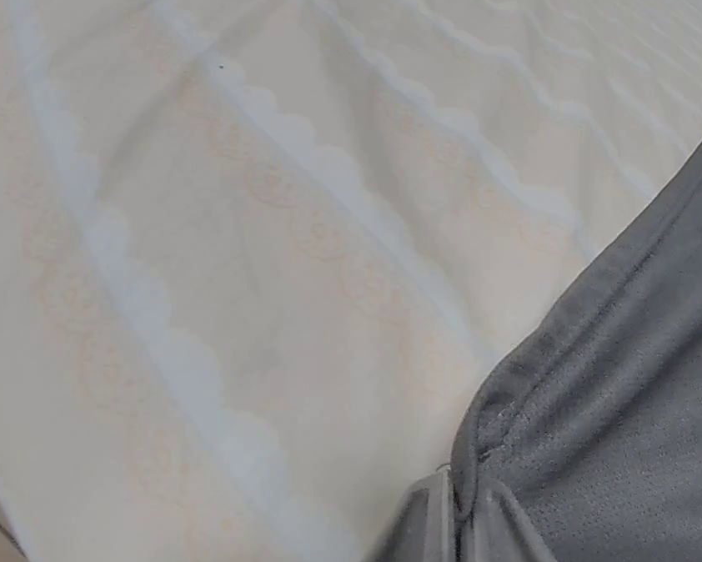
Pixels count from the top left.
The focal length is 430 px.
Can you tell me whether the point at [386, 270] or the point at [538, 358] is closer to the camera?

the point at [538, 358]

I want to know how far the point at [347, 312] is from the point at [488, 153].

10.4 cm

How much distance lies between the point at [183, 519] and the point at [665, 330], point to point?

16.6 cm

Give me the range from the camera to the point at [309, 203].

15.2 cm

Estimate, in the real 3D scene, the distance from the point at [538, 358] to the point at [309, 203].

9.2 cm

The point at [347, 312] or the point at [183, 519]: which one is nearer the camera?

the point at [183, 519]

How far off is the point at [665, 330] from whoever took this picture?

13.1 cm

